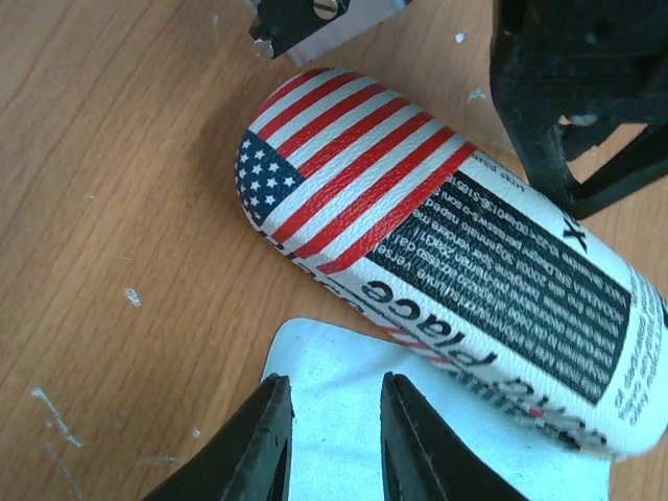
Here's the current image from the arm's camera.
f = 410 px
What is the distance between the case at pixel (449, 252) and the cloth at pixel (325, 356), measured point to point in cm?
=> 5.5
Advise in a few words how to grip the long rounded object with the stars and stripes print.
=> Gently, across its narrower width
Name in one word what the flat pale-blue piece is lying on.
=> Table
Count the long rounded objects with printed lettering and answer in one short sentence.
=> There is one long rounded object with printed lettering.
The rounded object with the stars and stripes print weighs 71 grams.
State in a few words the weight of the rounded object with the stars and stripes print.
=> 71 grams
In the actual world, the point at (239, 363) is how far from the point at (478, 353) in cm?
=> 7.1
